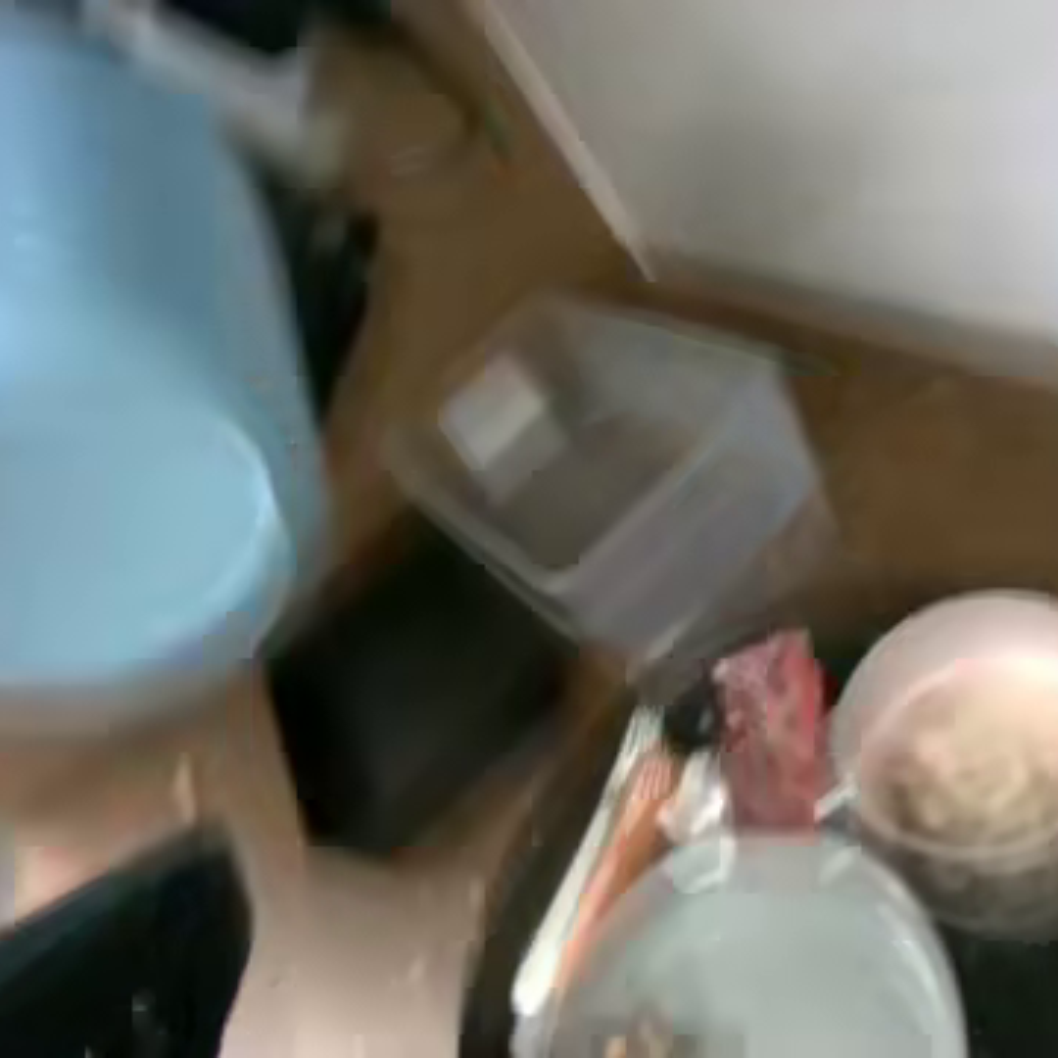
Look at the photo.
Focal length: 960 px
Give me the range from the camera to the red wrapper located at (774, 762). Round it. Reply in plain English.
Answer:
48 cm from the camera.
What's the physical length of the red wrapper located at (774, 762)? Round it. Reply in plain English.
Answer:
About 10 cm.
